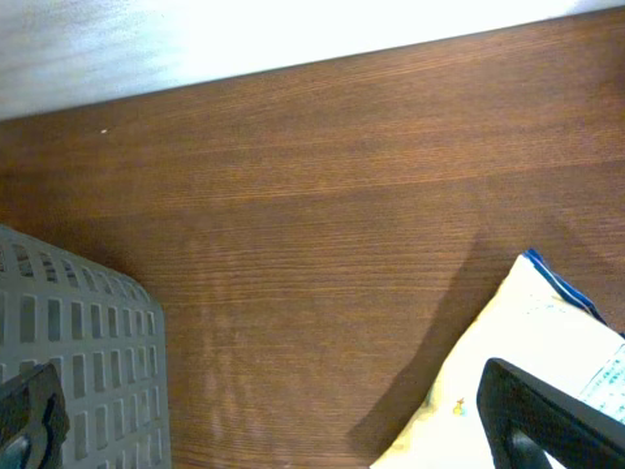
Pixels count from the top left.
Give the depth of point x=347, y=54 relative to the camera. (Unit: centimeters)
About 46.4 cm
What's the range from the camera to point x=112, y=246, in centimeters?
About 46.8 cm
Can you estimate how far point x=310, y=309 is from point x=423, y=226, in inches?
About 5.3 in
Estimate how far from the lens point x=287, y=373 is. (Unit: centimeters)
About 40.8 cm
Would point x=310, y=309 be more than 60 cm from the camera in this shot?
No
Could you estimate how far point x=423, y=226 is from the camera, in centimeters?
About 41.4 cm
